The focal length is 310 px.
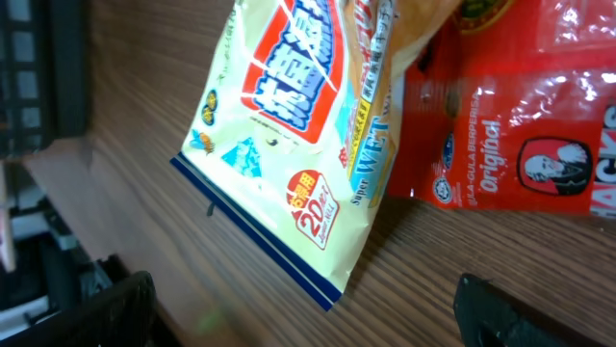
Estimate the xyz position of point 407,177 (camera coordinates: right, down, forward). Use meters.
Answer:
(0.044, 0.002, 0.134)

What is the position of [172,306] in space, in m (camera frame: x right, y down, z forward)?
(-0.132, 0.134, 0.309)

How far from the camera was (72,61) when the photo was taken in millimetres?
325

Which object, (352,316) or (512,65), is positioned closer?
(512,65)

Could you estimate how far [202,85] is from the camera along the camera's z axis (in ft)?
0.724

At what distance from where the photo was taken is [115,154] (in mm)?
333

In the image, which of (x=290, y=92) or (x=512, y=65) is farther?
(x=290, y=92)

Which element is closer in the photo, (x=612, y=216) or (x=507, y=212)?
(x=612, y=216)

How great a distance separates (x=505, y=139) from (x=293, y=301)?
0.155 metres

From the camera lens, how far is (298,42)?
0.410ft

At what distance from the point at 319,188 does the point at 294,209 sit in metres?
0.023

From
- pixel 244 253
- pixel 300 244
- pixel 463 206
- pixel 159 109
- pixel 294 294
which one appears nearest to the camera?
pixel 463 206

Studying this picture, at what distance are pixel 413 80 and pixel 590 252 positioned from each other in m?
0.085

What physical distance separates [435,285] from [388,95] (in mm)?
93

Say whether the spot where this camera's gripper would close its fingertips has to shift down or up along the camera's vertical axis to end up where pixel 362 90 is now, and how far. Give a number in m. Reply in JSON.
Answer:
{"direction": "up", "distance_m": 0.060}

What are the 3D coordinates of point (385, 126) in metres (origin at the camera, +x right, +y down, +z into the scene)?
(0.026, -0.015, 0.100)

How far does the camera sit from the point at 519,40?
0.285 ft

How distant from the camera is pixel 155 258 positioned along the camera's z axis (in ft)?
1.031

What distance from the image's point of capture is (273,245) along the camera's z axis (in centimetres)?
18.1

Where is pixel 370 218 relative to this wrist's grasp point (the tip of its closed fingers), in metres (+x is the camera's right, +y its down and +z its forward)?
(0.027, -0.016, 0.034)

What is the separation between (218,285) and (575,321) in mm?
221

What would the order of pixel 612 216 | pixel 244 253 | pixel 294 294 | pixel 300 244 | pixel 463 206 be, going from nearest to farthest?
pixel 612 216, pixel 463 206, pixel 300 244, pixel 294 294, pixel 244 253

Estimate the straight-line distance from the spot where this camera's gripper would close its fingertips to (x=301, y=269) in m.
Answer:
0.079

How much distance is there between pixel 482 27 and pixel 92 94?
38.6cm

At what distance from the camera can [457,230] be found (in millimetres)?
131

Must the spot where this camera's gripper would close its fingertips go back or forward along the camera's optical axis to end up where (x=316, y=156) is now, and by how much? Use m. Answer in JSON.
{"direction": "forward", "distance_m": 0.046}

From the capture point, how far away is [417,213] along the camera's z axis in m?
0.140
